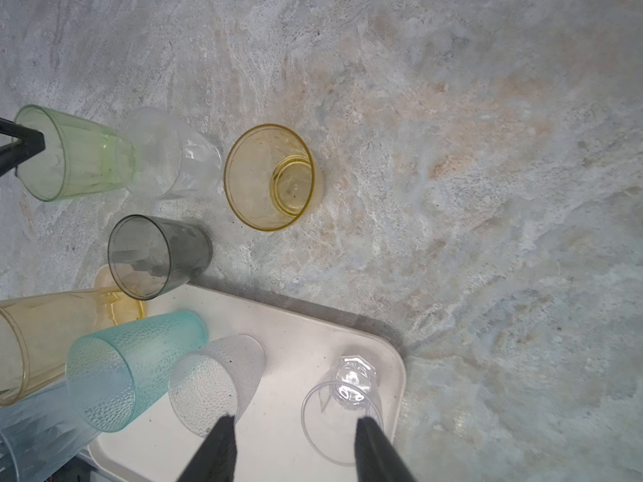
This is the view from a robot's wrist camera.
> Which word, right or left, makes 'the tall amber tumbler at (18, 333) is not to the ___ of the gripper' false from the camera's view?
left
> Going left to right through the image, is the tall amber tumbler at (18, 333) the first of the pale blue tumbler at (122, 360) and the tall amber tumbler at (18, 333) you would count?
yes
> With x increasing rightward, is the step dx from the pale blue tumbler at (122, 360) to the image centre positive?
yes
